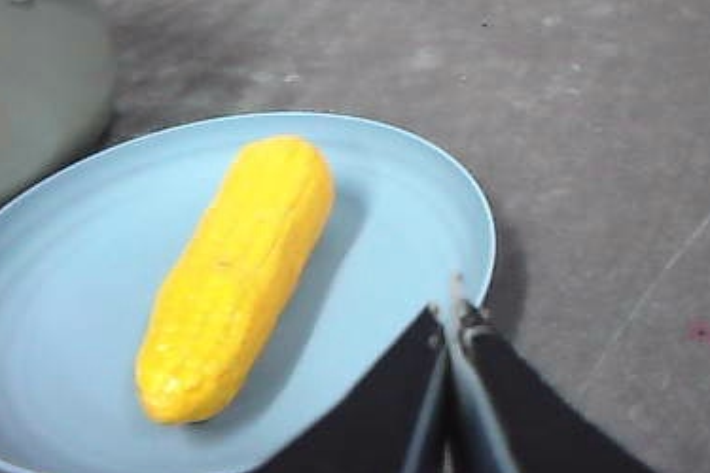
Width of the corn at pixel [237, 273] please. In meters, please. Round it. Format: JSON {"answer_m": 0.04}
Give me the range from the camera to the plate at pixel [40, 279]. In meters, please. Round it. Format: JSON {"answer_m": 0.33}
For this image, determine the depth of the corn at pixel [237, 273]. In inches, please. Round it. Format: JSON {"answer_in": 11}
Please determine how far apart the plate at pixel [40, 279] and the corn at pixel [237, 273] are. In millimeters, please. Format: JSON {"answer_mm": 99}
